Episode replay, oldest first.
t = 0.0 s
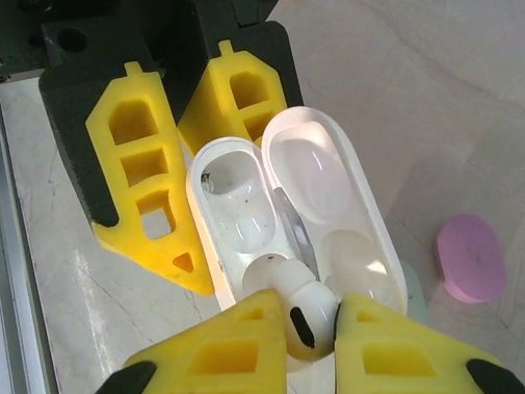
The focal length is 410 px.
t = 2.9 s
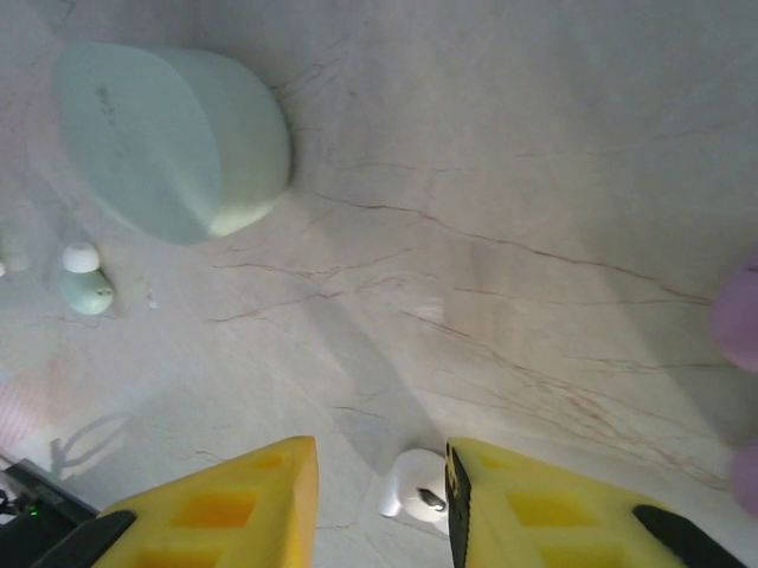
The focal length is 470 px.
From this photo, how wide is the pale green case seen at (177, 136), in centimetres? Approx. 4.0cm.
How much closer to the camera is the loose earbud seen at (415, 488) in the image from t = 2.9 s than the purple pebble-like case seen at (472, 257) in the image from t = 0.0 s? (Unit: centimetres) 15.7cm.
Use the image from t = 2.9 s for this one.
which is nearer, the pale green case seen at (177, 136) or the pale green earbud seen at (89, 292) The pale green case.
